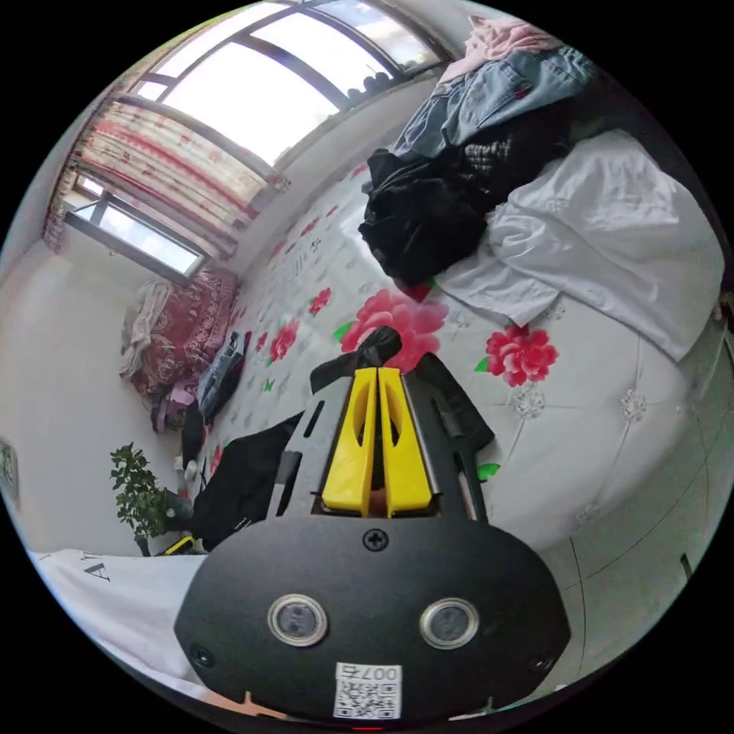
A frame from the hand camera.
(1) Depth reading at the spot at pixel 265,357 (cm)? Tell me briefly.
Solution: Looks like 61.1 centimeters.
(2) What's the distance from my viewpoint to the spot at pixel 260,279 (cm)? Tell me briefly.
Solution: That's 111.7 centimeters.
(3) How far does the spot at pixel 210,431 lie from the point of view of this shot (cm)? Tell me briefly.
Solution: 77.0 centimeters, roughly.
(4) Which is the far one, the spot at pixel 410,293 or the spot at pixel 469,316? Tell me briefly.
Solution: My answer is the spot at pixel 410,293.
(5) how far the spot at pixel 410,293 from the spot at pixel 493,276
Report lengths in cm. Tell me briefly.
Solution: Somewhere around 13.3 centimeters.
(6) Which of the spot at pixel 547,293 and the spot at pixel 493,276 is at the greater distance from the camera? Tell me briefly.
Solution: The spot at pixel 493,276, it's more distant.
